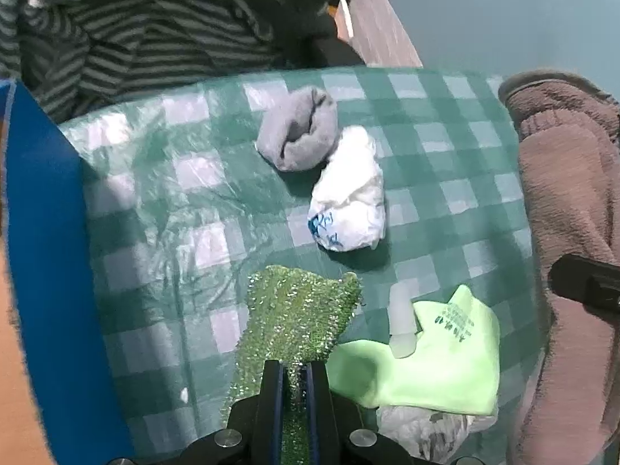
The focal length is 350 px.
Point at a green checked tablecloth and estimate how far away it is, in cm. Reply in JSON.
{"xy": [191, 215], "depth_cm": 24.1}
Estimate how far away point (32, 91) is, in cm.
30.4
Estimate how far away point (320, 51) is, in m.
0.370
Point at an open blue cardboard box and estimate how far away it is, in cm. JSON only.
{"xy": [38, 249], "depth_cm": 14.2}
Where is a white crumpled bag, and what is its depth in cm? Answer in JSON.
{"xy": [349, 198], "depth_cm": 21.5}
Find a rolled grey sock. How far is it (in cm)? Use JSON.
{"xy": [301, 130], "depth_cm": 21.9}
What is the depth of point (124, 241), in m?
0.231
